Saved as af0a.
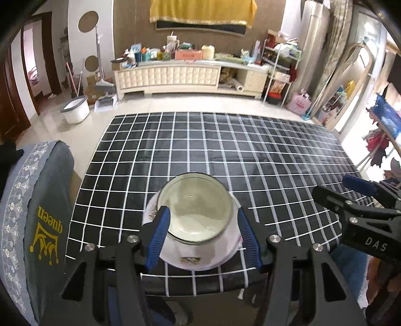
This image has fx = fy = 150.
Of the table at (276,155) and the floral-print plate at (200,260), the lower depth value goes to the floral-print plate.
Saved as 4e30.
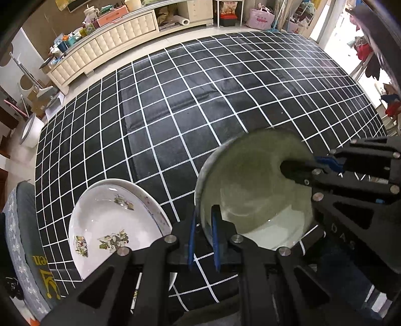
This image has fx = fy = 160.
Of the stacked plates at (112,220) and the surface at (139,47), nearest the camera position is the stacked plates at (112,220).
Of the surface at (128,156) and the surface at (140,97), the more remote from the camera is the surface at (140,97).
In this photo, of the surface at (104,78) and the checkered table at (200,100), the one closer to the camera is the checkered table at (200,100).
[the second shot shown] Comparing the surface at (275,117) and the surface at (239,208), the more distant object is the surface at (275,117).
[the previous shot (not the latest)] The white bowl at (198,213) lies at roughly 22 cm from the camera.
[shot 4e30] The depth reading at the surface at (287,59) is 32 cm.
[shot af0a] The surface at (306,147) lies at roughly 53 cm from the camera.
